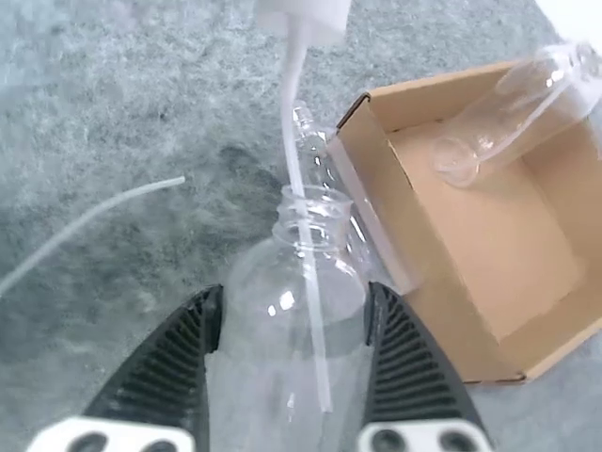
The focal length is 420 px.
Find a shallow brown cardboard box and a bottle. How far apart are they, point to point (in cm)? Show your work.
Shallow brown cardboard box: pixel (504, 253), depth ≈ 27.9 cm
Bottle: pixel (550, 89), depth ≈ 22.6 cm
Offset in the image plane ≈ 9.0 cm
Depth offset = 27.9 − 22.6 = 5.3 cm
Straight-line distance = √(offset in the image plane² + depth offset²) = √(9.0² + 5.3²) = 10.4 cm
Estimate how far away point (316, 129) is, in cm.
25.7
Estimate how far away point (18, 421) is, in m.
0.162
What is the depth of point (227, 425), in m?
0.146
